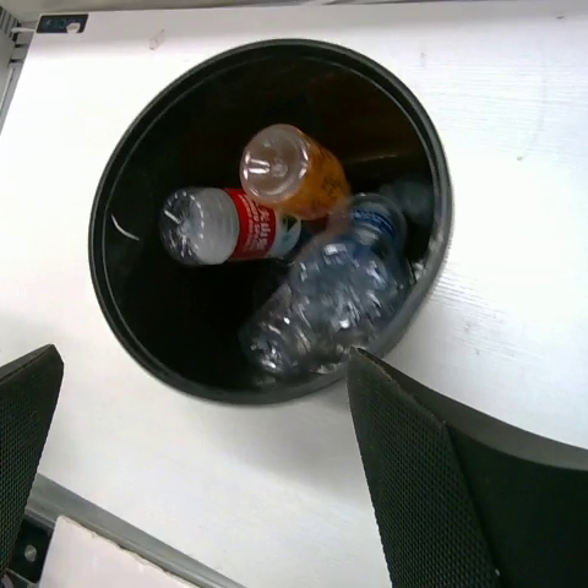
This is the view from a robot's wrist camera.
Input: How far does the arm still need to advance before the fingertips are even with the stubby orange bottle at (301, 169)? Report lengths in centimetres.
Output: 21.7 cm
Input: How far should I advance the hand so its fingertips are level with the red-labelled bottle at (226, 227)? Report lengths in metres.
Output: 0.201 m
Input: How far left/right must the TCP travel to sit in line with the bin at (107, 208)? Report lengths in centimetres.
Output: 8.1 cm left
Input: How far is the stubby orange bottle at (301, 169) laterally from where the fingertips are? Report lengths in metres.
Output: 0.063 m right
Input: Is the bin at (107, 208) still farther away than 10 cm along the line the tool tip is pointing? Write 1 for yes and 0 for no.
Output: 1
